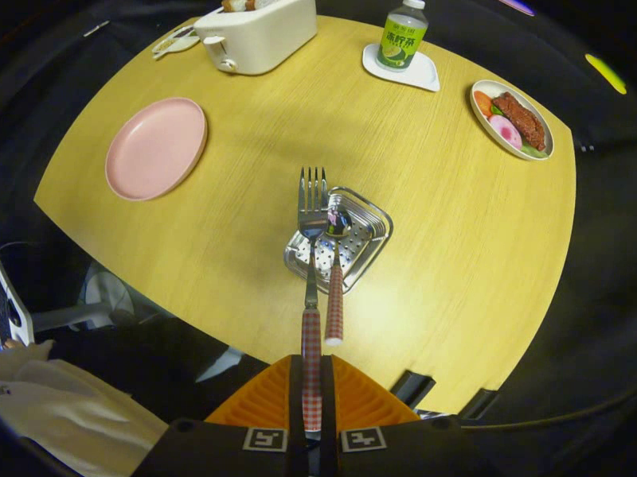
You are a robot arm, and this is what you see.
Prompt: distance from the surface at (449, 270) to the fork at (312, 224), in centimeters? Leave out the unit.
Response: 24.6

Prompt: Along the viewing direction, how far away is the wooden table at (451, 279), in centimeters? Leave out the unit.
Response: 32.8

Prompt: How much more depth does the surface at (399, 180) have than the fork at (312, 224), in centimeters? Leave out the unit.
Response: 16.4

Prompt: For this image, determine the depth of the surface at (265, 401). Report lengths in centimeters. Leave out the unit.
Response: 8.3

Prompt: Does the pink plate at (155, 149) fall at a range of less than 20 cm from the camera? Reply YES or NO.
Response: NO

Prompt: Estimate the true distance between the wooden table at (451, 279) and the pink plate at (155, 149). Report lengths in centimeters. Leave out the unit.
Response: 52.2

